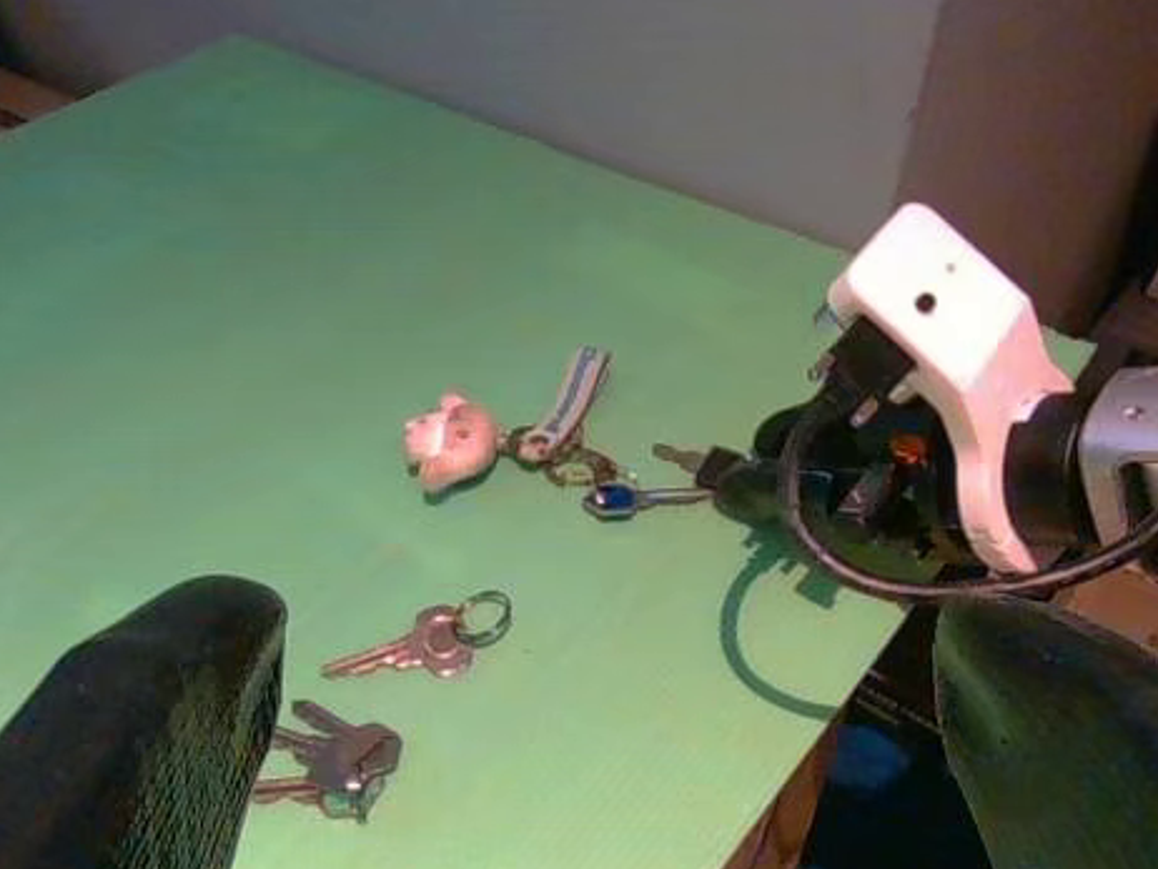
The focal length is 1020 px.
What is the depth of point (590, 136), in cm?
56.9
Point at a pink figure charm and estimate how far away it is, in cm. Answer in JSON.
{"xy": [452, 442], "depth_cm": 39.5}
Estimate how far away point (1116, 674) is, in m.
0.077
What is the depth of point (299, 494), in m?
0.408
